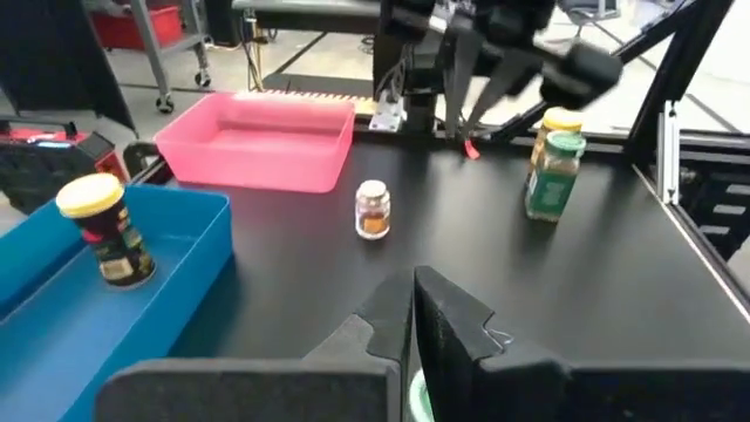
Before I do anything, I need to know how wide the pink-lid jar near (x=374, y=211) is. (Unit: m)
About 0.041 m.
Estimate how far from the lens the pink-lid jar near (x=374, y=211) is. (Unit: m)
That's 0.441 m.
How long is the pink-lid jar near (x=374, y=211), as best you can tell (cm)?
It's about 7.2 cm long.
